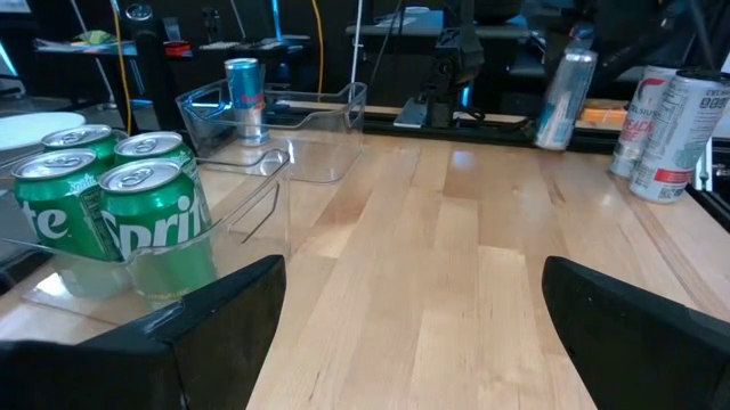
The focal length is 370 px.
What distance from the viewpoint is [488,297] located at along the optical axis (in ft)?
1.113

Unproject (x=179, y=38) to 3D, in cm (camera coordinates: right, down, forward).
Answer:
(-126.3, -115.2, 245.1)

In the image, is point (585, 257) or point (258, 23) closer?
point (585, 257)

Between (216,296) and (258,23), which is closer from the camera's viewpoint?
(216,296)

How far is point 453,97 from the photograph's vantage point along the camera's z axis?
64.8 centimetres

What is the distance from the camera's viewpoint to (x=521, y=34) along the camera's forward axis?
98.8 centimetres

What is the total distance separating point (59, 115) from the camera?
153.5 cm

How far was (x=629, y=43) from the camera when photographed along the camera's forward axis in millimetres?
468

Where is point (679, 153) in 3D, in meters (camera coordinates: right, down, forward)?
(0.385, -0.070, 0.452)

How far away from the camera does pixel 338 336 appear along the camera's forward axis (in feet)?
0.996

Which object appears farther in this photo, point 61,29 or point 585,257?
point 61,29

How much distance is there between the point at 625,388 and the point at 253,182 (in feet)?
1.684

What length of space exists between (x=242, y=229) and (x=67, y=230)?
14.0cm

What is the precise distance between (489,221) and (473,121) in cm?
32.8

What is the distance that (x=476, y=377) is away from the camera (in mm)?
271

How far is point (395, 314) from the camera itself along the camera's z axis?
322 millimetres

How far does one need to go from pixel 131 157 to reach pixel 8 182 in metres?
0.139
